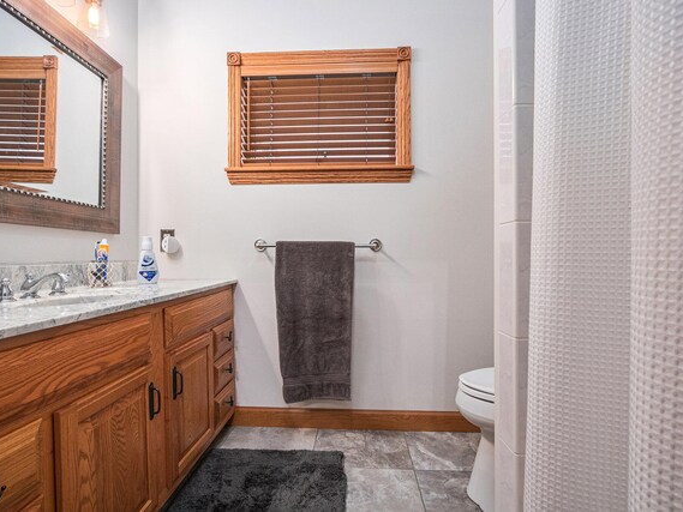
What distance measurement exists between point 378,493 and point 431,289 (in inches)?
38.1

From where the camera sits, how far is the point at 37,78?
126cm

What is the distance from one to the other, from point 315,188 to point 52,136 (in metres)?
1.14

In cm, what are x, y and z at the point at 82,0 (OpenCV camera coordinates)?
(-120, -118, 149)

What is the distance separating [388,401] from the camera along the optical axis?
5.84 ft

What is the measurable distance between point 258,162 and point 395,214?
2.71ft

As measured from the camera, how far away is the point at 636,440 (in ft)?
1.04

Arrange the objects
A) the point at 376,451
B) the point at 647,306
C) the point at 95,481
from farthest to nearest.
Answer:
the point at 376,451 > the point at 95,481 > the point at 647,306

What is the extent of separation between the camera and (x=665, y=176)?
0.30 metres

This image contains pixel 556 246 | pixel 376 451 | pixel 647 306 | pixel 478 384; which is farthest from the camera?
pixel 376 451

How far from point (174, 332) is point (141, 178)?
113cm

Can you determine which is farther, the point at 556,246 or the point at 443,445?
the point at 443,445

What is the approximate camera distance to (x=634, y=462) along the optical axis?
32 cm

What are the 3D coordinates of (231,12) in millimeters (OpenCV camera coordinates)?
(-622, -1370, 1818)

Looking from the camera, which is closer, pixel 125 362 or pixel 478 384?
pixel 125 362

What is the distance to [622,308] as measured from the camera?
46 centimetres

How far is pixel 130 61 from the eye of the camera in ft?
5.91

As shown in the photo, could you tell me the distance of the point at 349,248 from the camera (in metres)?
1.70

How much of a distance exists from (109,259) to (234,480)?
1228mm

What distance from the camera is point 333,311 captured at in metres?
1.69

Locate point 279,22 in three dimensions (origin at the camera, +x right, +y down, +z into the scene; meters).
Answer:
(-0.35, -1.31, 1.81)

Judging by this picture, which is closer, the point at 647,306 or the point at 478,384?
the point at 647,306

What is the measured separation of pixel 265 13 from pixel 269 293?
1.57 m
